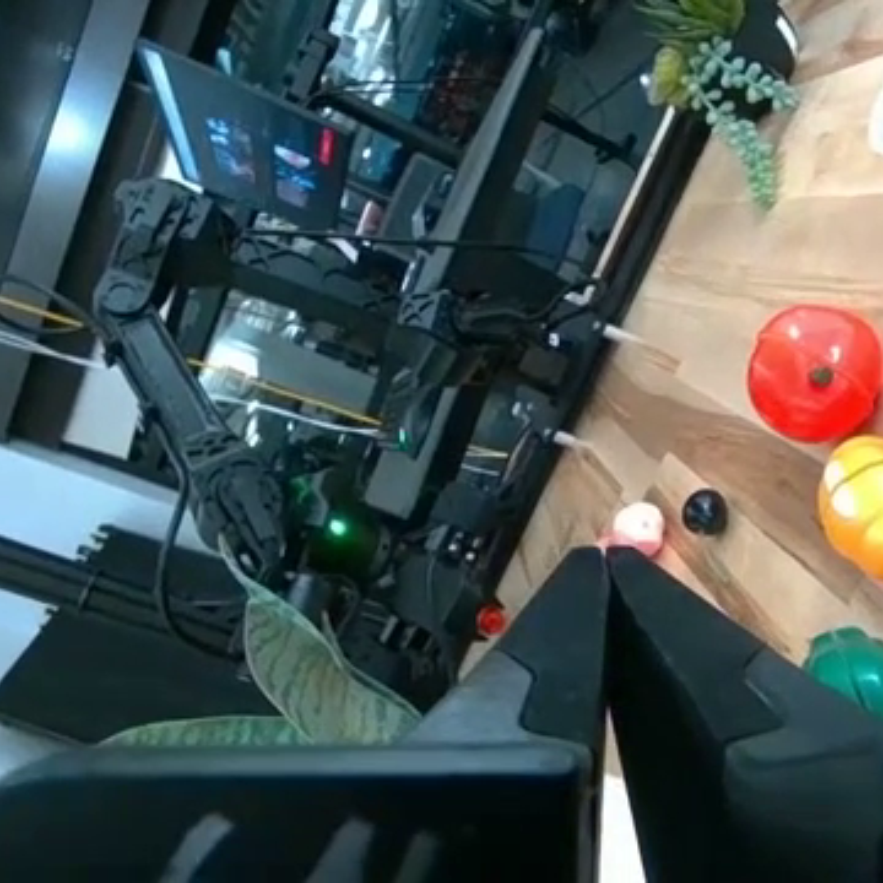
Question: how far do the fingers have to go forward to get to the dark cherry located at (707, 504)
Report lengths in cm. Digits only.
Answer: 29.5

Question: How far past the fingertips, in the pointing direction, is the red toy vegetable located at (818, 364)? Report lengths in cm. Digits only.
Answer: 23.2

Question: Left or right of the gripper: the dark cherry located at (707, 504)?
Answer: right

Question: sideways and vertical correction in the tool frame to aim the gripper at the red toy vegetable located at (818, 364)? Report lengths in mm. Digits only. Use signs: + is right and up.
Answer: 108, -32

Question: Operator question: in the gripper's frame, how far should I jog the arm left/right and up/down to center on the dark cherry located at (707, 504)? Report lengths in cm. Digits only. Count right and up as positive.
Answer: 8.1, -12.6

